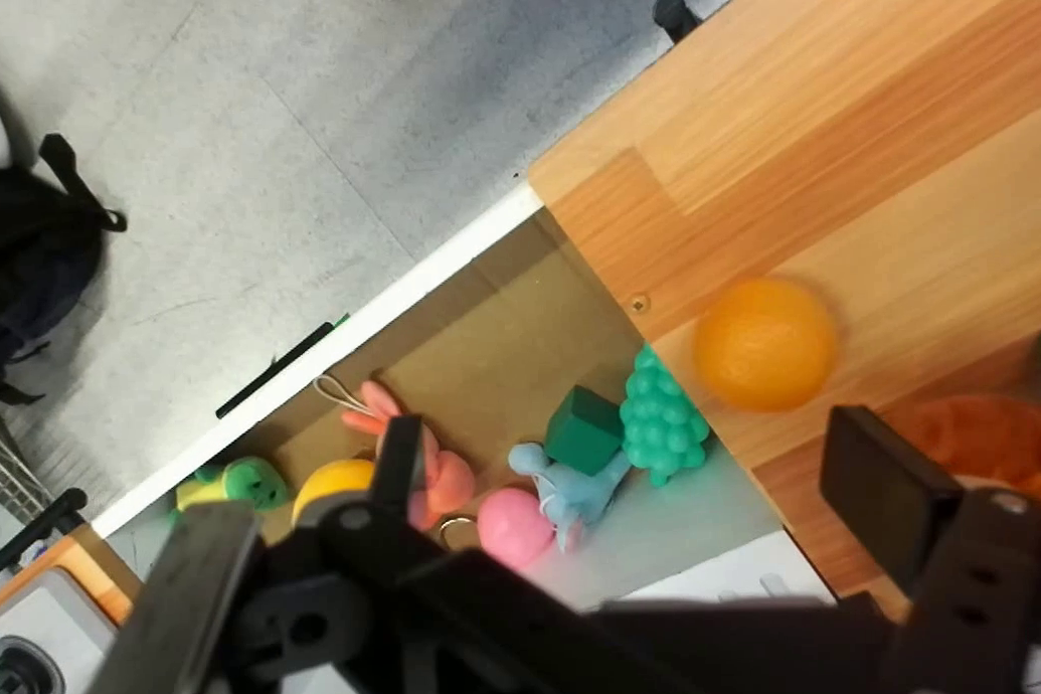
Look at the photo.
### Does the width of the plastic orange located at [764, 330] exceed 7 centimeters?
no

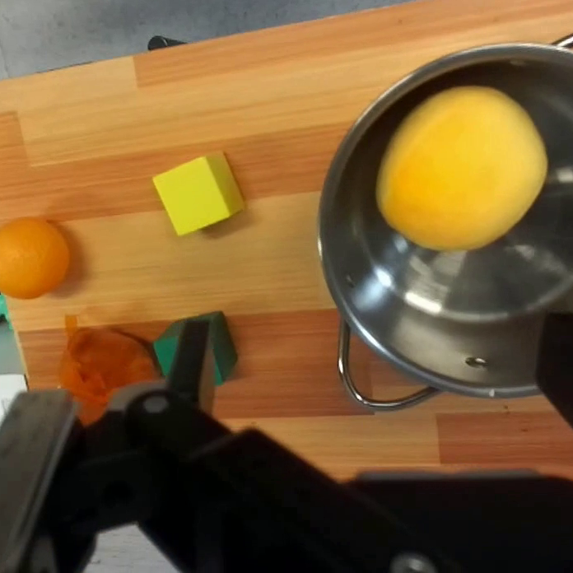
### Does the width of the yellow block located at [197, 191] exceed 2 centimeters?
yes

